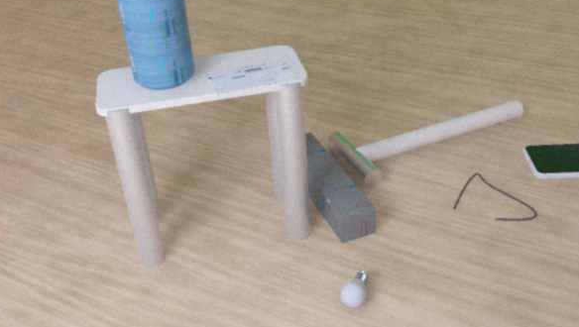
the box at (337, 195) camera range: 79.7 cm.
the spot at (359, 322) compared to the spot at (336, 193), nearer: The spot at (359, 322).
the spot at (302, 215)/the spot at (369, 147) farther from lens: The spot at (369, 147).
depth to the spot at (540, 220): 79.3 cm.
the spot at (531, 209) observed depth: 80.8 cm.
the spot at (302, 215) distance from the box at (337, 195): 5.5 cm.
